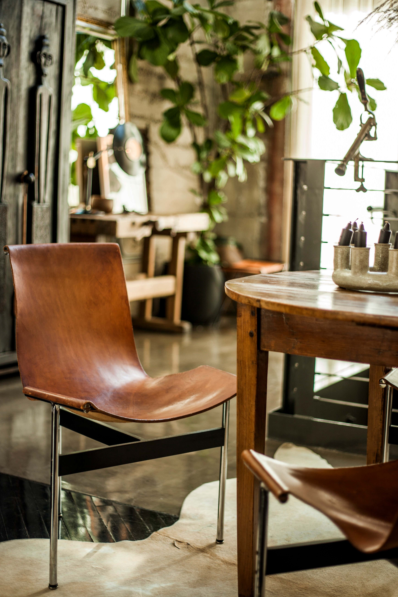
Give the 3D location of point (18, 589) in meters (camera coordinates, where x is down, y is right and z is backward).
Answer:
(0.72, -0.45, -1.69)

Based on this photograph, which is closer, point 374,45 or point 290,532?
point 290,532

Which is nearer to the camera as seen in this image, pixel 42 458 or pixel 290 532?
pixel 290 532

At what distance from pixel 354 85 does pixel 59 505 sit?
109 inches

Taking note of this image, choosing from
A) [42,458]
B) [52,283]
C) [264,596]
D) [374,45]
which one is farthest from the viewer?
[374,45]

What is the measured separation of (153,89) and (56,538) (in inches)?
179

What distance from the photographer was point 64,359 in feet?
6.56

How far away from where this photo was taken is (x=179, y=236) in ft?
17.3

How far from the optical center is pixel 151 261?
5.36m

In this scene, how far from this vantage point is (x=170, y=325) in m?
5.22

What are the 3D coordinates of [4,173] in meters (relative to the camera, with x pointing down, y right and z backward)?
(-0.64, -1.01, -3.54)

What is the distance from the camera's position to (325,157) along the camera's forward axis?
5741 millimetres

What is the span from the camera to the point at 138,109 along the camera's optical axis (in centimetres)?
545

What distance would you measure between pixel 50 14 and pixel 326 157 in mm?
2901

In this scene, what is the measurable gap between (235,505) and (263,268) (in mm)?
3584

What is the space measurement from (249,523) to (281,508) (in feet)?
2.16

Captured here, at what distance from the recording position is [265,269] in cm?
566

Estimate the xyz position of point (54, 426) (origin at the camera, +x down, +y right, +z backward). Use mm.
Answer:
(312, -353, -1669)

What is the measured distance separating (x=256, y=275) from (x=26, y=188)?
7.05 feet

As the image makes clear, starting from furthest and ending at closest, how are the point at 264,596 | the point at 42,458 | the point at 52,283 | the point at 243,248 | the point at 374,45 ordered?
the point at 243,248 > the point at 374,45 > the point at 42,458 > the point at 52,283 > the point at 264,596

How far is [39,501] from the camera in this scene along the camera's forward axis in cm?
225

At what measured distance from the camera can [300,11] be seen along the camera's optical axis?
19.0ft
